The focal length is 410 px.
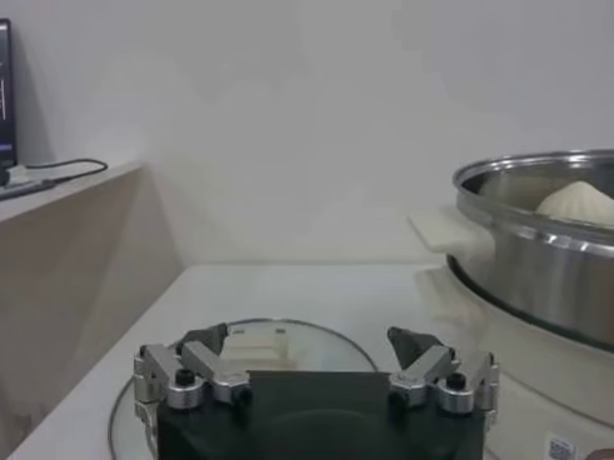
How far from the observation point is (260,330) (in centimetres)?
54.9

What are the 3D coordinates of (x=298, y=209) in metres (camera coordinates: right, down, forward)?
(-0.016, -0.037, 0.731)

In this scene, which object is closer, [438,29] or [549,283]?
[549,283]

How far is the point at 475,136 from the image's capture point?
26.05 inches

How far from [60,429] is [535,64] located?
2.556 feet

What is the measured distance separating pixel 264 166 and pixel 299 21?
0.780 feet

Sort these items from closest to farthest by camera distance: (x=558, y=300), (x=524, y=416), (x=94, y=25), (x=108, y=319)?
1. (x=558, y=300)
2. (x=524, y=416)
3. (x=94, y=25)
4. (x=108, y=319)

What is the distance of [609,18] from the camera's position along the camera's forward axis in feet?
1.956

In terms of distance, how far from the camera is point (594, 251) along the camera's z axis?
232mm

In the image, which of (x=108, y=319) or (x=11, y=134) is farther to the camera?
(x=108, y=319)

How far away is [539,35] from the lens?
613 mm

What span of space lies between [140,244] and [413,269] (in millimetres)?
515

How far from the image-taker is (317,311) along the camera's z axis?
0.591m

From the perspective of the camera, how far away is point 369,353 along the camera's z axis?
49.8 cm

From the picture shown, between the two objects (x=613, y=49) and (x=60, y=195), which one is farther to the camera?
(x=613, y=49)

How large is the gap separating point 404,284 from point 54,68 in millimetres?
717

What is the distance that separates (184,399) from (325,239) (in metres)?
0.599

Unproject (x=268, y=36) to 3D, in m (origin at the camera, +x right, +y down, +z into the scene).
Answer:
(-0.063, -0.311, 0.660)

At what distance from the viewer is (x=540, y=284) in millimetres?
262

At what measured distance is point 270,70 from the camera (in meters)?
0.673

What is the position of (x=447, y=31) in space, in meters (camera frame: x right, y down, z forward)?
(0.211, -0.299, 0.627)

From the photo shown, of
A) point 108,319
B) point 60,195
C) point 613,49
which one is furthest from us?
point 108,319

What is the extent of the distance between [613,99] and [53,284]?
1.066 meters
